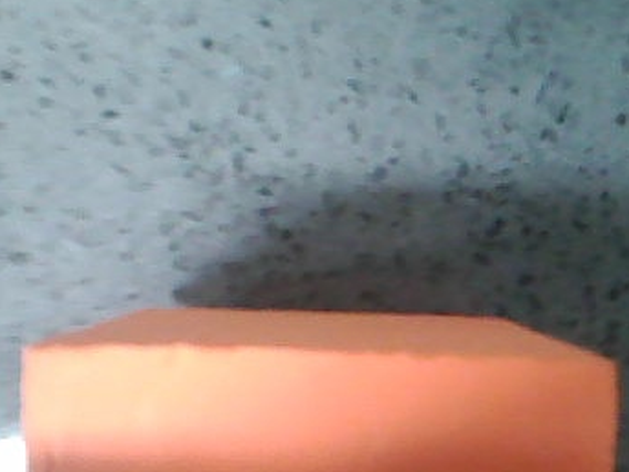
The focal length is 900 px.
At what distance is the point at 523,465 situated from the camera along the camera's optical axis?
87 millimetres

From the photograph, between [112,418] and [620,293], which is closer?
[112,418]

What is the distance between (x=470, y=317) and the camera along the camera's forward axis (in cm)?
15.1

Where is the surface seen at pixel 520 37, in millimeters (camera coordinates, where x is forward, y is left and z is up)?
(155, -35, 34)

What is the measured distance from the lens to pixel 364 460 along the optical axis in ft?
0.286

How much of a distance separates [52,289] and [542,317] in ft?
0.279

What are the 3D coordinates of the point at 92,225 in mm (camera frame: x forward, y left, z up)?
(157, 39, 2)

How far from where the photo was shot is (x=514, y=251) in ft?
0.509

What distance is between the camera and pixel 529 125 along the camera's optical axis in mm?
155

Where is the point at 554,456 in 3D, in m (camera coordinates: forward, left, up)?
(0.087, -0.023, -0.021)

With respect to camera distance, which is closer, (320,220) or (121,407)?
(121,407)

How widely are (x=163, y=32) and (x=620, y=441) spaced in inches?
4.15

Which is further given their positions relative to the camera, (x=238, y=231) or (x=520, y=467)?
(x=238, y=231)

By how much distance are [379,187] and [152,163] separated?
0.040 meters

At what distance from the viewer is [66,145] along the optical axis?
157 mm

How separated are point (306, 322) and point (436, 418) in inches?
1.50

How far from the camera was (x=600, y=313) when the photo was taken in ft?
0.508

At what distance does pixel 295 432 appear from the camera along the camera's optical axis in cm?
8.7

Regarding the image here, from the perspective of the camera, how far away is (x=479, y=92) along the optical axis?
0.509ft
